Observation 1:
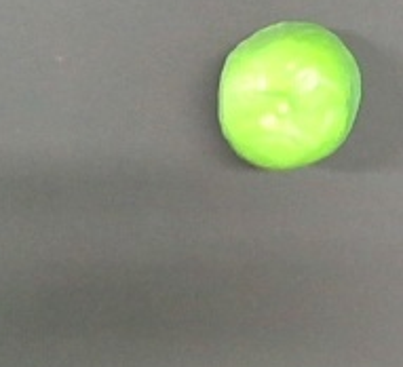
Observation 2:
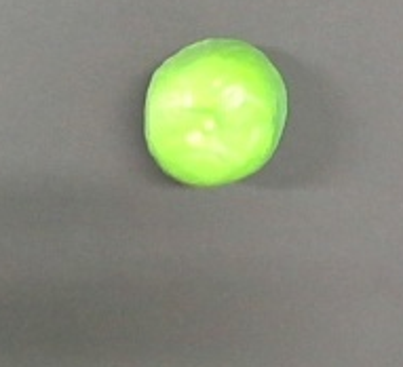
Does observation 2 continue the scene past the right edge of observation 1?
yes

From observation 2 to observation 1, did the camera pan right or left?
left

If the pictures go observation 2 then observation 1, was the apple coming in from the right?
no

